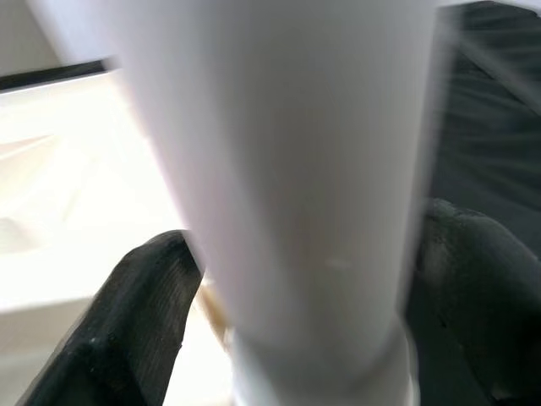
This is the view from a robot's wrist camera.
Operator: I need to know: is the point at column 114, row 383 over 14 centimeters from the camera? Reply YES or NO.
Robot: NO.
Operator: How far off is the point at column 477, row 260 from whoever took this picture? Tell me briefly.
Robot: Depth: 6.7 centimeters.
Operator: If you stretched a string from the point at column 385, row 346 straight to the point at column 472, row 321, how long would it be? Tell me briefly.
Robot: approx 1.8 centimeters
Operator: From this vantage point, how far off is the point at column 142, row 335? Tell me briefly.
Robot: Somewhere near 6.2 centimeters.
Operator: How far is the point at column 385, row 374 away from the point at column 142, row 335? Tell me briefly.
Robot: Roughly 5.2 centimeters.
